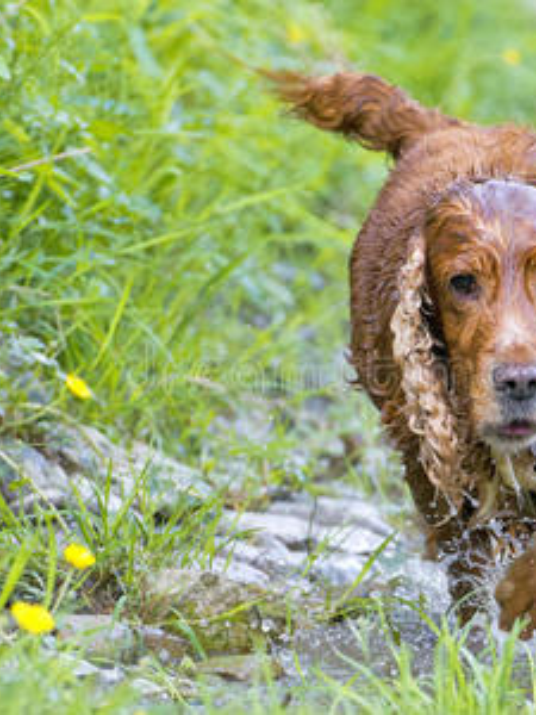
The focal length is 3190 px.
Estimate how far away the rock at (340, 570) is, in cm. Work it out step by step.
Endpoints: (313, 567), (375, 571)
True span ≈ 15.3 cm
Apparent span = √((375 − 313)² + (571 − 567)²) = 62 px
Depth = focal length × true span / apparent span = 3190 × 15.3 / 62 = 787.2 cm
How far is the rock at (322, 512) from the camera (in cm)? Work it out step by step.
Endpoints: (266, 509), (394, 532)
True span ≈ 35.4 cm
Apparent span = √((394 − 266)² + (532 − 509)²) = 130 px
Depth = focal length × true span / apparent span = 3190 × 35.4 / 130 = 868.7 cm
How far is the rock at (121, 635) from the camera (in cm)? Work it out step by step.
Endpoints: (55, 633), (187, 646)
True span ≈ 26.6 cm
Apparent span = √((187 − 55)² + (646 − 633)²) = 133 px
Depth = focal length × true span / apparent span = 3190 × 26.6 / 133 = 638.0 cm
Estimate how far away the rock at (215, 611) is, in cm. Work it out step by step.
Endpoints: (139, 585), (292, 631)
True span ≈ 33.8 cm
Apparent span = √((292 − 139)² + (631 − 585)²) = 160 px
Depth = focal length × true span / apparent span = 3190 × 33.8 / 160 = 673.9 cm
